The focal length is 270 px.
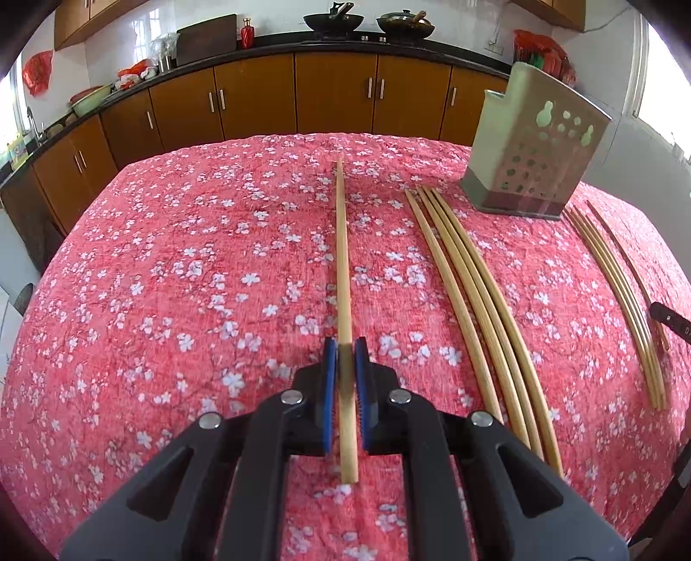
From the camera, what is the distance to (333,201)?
208 mm

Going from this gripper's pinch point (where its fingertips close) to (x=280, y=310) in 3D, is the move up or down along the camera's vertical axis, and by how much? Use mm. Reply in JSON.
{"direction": "up", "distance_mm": 19}

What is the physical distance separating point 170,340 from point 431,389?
0.143 meters

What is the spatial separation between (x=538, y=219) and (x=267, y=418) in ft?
0.956

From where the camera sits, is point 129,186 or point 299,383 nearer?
point 299,383

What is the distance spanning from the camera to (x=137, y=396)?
0.101 metres

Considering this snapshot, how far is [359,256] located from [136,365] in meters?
0.155

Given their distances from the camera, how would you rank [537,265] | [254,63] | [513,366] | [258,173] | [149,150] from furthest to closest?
[149,150], [254,63], [258,173], [537,265], [513,366]

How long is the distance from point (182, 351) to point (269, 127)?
129.7 cm

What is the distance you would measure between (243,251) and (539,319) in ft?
0.677

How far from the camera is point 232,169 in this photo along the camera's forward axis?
0.243 meters

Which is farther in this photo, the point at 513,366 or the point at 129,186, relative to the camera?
the point at 129,186

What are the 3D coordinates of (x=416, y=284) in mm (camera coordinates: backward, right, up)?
(-157, 44, -2)

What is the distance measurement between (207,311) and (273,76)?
123.6 cm

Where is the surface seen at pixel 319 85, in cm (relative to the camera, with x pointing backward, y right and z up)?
(-96.9, -11.6, 90.1)

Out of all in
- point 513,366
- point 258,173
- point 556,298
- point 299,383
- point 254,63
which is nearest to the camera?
point 299,383

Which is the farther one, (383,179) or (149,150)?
(149,150)

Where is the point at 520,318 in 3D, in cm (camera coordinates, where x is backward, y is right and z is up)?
(-14.4, 11.4, -2.4)

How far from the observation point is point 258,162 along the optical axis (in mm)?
252

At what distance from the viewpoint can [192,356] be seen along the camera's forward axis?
4.77 inches

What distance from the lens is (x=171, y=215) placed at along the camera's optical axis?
19.5 cm

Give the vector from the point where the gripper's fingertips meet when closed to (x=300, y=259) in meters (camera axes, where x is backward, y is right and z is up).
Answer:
(-0.036, -0.028, 0.049)

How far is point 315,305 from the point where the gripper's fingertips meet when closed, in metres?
0.030

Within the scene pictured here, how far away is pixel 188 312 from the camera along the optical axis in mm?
137

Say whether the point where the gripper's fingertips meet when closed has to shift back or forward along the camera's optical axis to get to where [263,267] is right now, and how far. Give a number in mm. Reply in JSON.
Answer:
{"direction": "forward", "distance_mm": 31}

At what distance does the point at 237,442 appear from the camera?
0.065 meters

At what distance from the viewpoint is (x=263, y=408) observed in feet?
0.229
